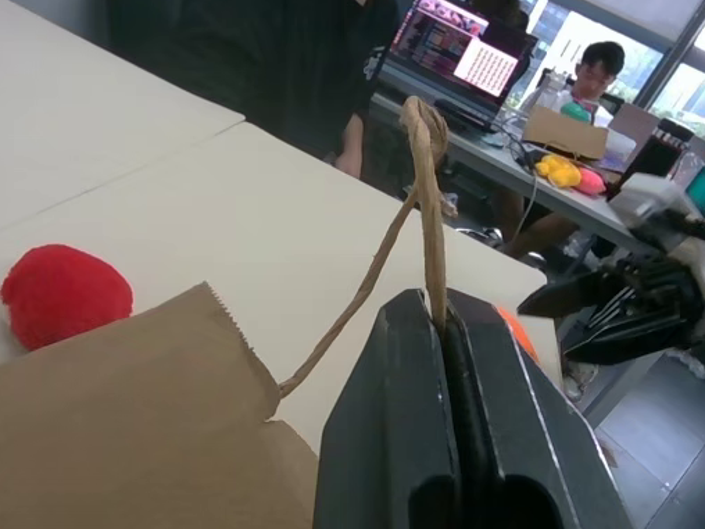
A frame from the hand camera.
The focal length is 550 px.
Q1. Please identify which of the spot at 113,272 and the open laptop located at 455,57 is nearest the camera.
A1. spot at 113,272

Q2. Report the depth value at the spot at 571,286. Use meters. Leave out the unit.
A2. 0.39

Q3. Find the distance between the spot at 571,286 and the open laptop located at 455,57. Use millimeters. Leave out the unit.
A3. 1213

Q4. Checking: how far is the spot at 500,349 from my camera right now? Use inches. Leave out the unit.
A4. 3

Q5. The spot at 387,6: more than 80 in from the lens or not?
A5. no

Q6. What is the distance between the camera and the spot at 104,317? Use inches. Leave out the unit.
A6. 12

